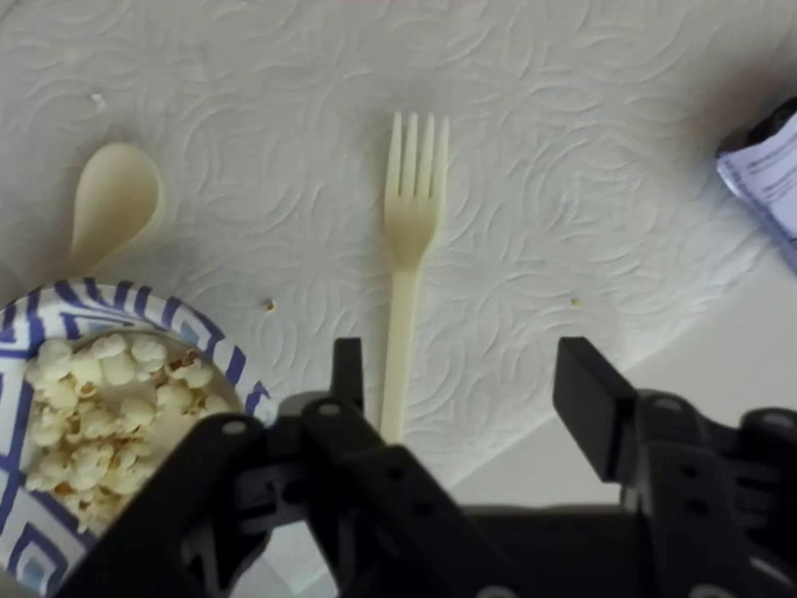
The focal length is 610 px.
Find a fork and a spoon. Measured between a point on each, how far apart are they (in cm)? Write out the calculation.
Fork: pixel (416, 183), depth ≈ 24.8 cm
Spoon: pixel (120, 206), depth ≈ 25.8 cm
Gap across the image ≈ 12.4 cm
Depth gap = 25.8 - 24.8 = 1.0 cm
Distance = √(gap across the image² + depth gap²) = √(12.4² + 1.0²) = 12.4 cm
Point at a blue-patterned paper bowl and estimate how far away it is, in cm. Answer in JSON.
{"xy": [21, 524], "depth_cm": 27.4}
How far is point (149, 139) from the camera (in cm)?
26.3
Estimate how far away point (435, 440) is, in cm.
26.5
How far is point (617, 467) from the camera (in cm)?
13.6
